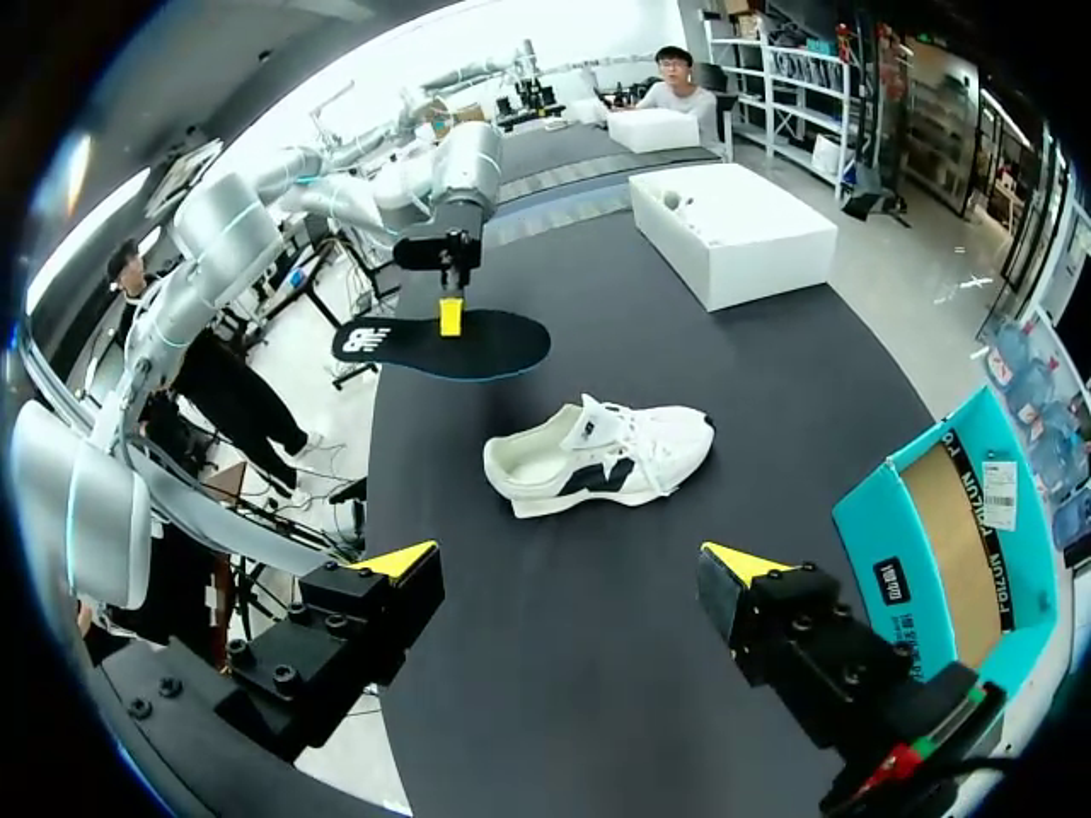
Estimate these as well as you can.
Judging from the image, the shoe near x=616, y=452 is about 276 mm long.
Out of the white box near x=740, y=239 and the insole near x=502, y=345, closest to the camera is the insole.
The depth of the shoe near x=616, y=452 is 404 mm.
